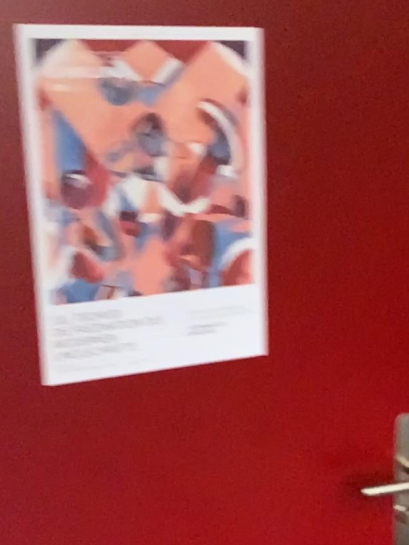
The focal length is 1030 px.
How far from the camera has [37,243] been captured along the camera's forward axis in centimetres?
123

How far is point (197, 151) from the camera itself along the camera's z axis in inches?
50.4

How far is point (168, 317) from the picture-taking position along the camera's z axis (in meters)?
1.30

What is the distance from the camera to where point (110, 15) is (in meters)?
1.21

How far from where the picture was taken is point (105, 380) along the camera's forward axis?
1292 mm

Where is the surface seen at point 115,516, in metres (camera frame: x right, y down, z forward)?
(-0.12, 0.31, 1.33)

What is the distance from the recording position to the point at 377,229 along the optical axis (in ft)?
4.58

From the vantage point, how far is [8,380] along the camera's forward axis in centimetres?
125

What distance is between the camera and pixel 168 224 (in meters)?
1.28

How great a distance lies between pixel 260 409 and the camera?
1378mm
